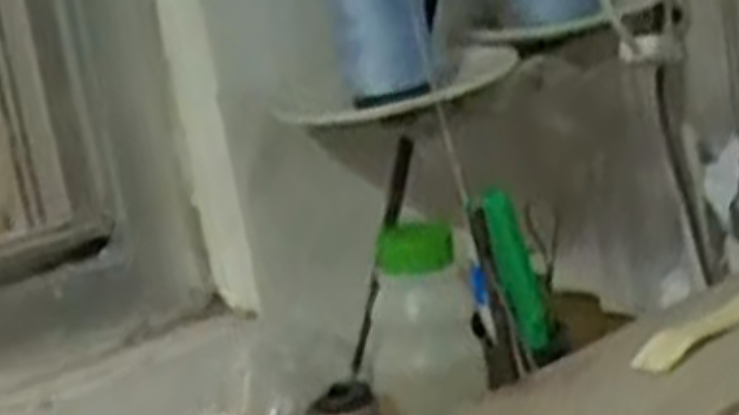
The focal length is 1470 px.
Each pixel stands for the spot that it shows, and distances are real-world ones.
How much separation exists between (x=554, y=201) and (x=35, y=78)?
0.364m

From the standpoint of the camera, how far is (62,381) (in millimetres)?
696

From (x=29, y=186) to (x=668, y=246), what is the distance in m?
0.413

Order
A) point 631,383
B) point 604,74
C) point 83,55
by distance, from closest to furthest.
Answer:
point 631,383
point 83,55
point 604,74

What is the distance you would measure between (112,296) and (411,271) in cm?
15.2

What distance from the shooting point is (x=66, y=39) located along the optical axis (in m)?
0.737

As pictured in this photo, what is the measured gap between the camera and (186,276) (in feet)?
2.555

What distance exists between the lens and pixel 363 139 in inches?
30.82

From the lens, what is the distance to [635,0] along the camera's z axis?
3.008ft

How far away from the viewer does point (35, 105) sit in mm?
753

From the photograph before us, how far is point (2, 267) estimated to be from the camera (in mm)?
722

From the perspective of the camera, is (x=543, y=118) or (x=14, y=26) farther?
(x=543, y=118)

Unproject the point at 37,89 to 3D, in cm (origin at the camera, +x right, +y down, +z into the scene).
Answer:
(-16.4, -5.8, 74.7)

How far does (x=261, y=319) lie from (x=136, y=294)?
65 mm

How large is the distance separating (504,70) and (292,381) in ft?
0.619

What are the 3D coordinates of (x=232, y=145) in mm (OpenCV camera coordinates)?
(-69, -31, 753)

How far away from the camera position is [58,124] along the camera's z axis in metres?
0.749

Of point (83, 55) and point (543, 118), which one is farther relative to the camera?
point (543, 118)

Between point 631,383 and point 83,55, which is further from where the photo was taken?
point 83,55

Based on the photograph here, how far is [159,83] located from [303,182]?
3.63 inches

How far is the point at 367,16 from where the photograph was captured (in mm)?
725

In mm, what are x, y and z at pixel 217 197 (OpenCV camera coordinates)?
(-78, -5, 767)

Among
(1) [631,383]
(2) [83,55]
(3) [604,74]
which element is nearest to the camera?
(1) [631,383]
